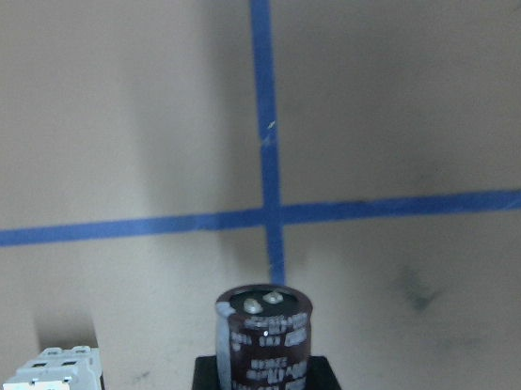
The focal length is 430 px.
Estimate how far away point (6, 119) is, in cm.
23.9
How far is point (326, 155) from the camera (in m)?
0.231
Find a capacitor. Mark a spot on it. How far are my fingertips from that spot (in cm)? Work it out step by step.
Where the fingertips would meet: at (260, 383), depth: about 16.0 cm
Capacitor: at (262, 342), depth: about 12.7 cm
Forward = object depth - fingertip depth = 12.7 - 16.0 = -3.3 cm
Right of the fingertips: about -0.2 cm
Down from the fingertips: about -2.4 cm
Total distance = sqrt(forward^2 + right^2 + down^2) = sqrt((-3.3)^2 + (-0.2)^2 + (-2.4)^2) = 4.1 cm
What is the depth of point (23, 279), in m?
0.256
